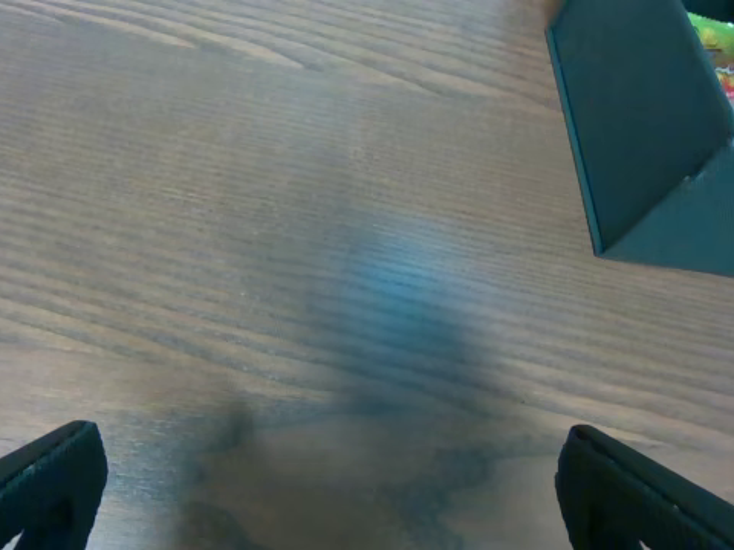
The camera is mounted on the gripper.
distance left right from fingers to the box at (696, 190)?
Right 14.8 centimetres

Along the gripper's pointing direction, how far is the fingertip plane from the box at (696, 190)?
Approx. 12.1 centimetres

